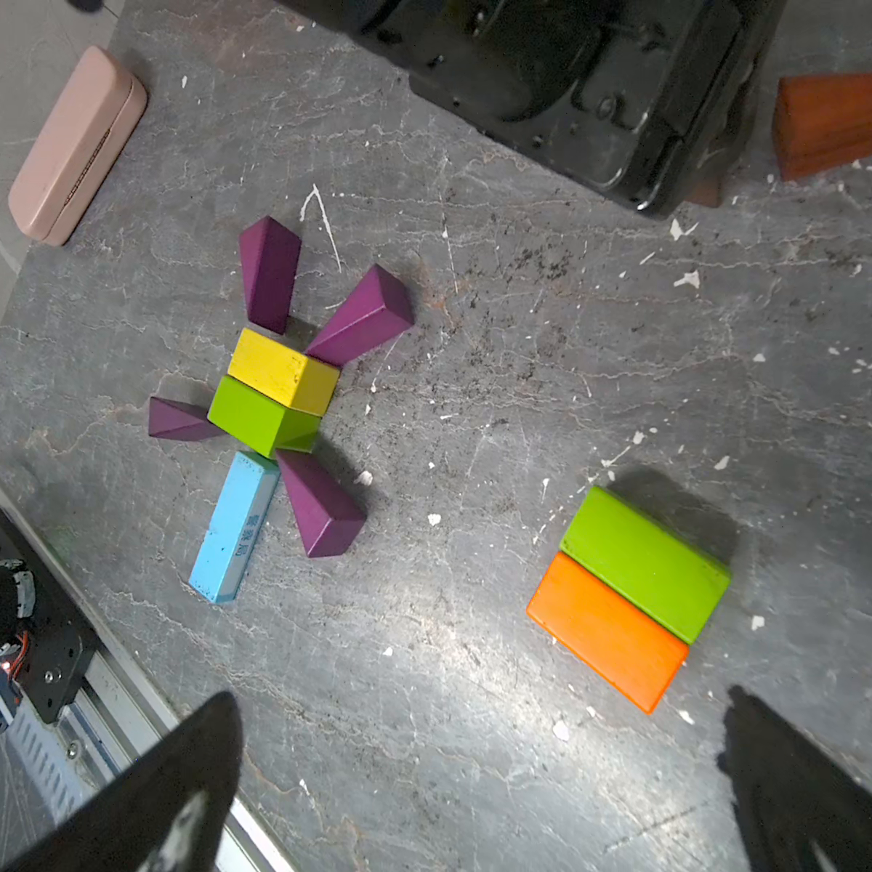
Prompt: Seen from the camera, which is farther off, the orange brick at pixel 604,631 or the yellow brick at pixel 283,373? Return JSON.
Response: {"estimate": "yellow brick"}

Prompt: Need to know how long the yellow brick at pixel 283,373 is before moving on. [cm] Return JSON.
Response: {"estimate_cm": 6.5}

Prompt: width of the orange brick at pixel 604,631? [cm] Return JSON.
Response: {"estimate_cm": 2.9}

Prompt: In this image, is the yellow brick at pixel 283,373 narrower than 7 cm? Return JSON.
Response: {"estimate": true}

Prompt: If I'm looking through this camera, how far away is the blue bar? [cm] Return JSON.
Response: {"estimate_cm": 30.1}

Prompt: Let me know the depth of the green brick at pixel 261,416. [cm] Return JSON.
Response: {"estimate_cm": 28.3}

